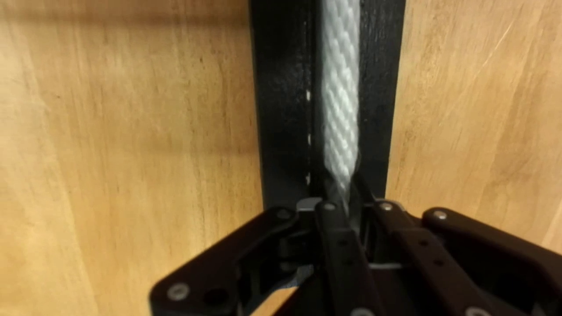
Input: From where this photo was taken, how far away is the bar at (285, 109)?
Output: 153 millimetres.
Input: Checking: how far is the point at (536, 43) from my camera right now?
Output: 216 millimetres.
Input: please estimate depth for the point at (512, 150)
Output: 248 millimetres.
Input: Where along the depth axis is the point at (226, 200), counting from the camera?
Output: 233 millimetres.
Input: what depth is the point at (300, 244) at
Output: 121 millimetres.
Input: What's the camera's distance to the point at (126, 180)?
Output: 216 millimetres.
